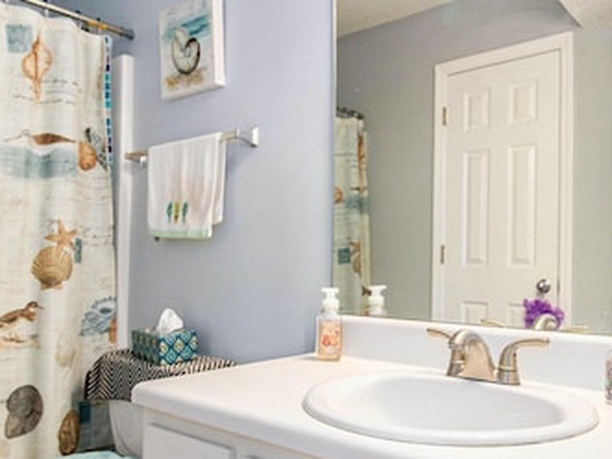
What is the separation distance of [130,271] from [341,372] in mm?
1169

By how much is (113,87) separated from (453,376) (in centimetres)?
169

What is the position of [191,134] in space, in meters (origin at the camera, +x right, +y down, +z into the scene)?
(-0.36, -0.30, 1.93)

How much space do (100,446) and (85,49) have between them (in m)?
1.40

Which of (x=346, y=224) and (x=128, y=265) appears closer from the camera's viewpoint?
(x=346, y=224)

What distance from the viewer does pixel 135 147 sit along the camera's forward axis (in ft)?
7.09

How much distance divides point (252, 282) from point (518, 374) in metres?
0.86

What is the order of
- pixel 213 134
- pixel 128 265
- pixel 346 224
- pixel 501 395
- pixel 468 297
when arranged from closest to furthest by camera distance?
pixel 501 395
pixel 468 297
pixel 346 224
pixel 213 134
pixel 128 265

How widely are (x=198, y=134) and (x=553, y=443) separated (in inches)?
58.3

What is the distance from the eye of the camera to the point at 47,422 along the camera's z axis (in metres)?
1.91

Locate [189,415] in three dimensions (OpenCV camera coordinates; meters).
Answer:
(-0.20, 0.33, 1.01)

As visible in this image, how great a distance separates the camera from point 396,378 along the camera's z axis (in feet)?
3.74

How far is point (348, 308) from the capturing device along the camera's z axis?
4.82ft

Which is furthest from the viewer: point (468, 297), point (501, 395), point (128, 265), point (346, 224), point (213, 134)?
point (128, 265)

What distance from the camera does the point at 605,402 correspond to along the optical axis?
921 millimetres

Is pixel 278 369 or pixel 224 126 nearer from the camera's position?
pixel 278 369

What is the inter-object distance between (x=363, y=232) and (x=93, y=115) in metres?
1.16

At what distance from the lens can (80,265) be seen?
2032 millimetres

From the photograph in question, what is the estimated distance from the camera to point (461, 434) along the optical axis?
72 cm

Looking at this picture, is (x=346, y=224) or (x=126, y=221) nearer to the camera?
(x=346, y=224)

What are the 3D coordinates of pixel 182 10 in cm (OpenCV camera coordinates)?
(-39, -69, 194)

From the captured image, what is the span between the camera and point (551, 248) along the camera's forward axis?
1.10m

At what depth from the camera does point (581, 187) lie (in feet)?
3.49
